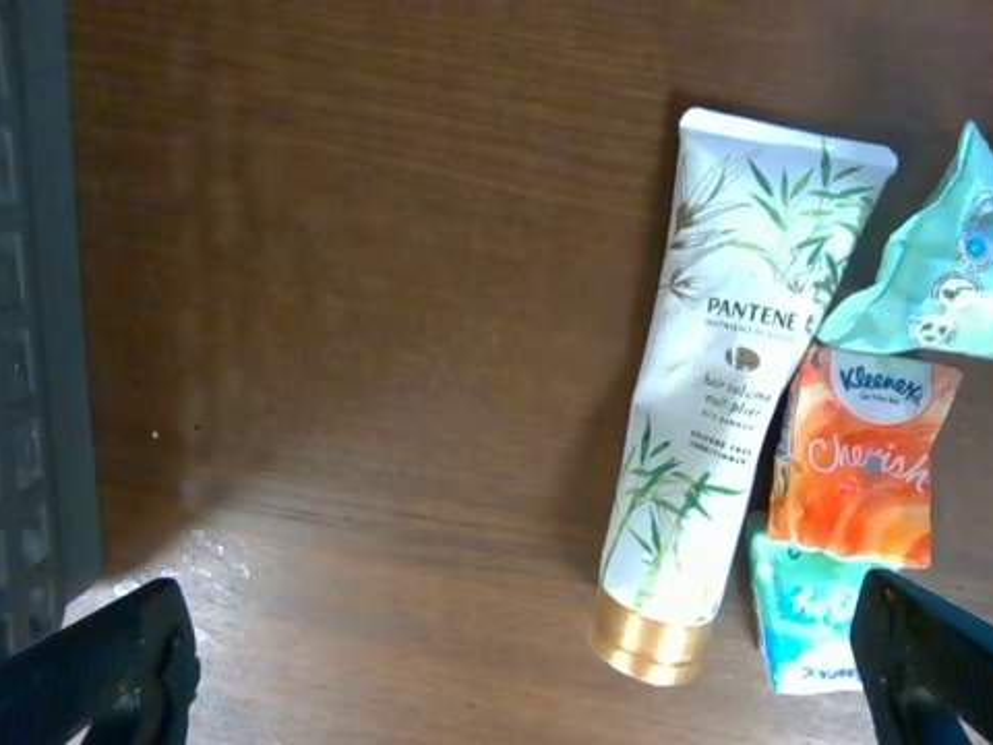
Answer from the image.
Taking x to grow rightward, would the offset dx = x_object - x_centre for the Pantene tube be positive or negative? Positive
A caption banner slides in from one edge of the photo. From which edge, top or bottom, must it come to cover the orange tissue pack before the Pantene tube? Bottom
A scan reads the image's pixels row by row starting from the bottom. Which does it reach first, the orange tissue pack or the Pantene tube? The orange tissue pack
